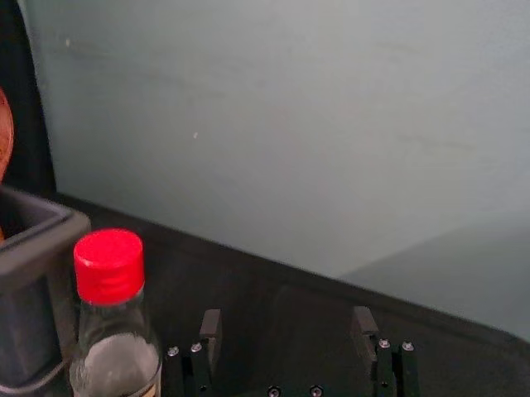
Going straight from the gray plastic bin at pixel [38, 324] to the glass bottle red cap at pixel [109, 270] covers 0.081 m.
